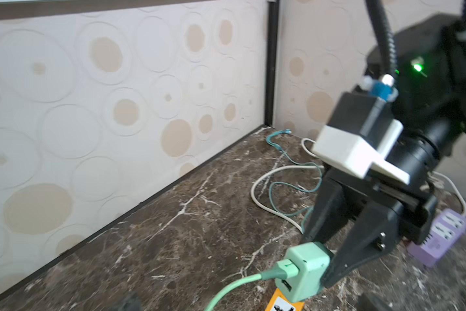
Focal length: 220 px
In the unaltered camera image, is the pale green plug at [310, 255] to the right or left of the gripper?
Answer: Right.
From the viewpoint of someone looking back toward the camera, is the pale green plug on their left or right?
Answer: Left.
